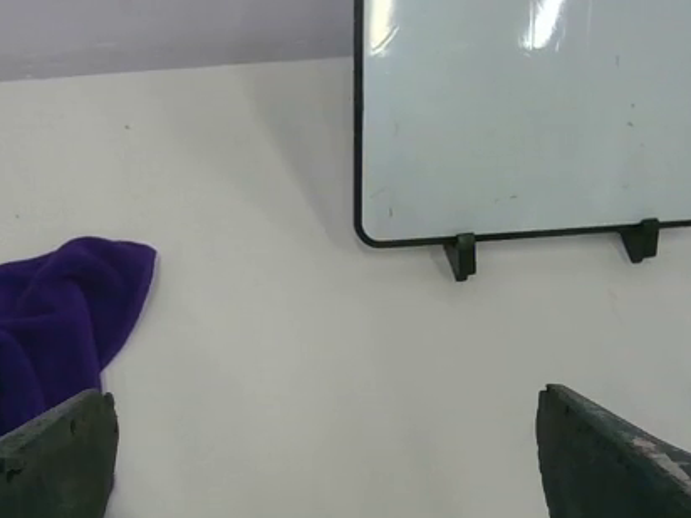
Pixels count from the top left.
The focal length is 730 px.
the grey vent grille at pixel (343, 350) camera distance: not in this picture
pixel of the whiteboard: (561, 86)
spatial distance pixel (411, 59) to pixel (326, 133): 0.150 m
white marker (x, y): can't see any white marker
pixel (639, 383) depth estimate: 0.513 m
